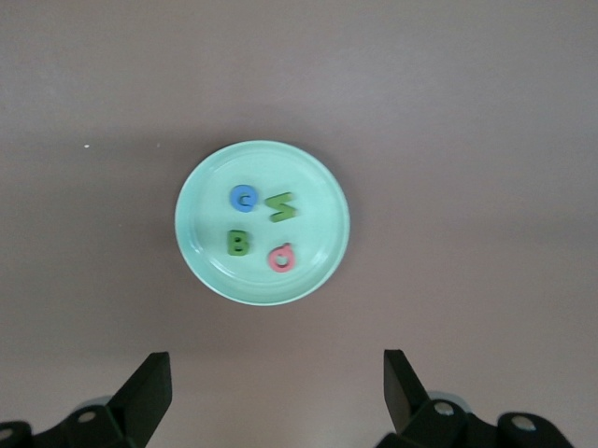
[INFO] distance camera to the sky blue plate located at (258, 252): 17.4 inches
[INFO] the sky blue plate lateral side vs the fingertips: Left
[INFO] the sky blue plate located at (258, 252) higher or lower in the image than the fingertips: Higher
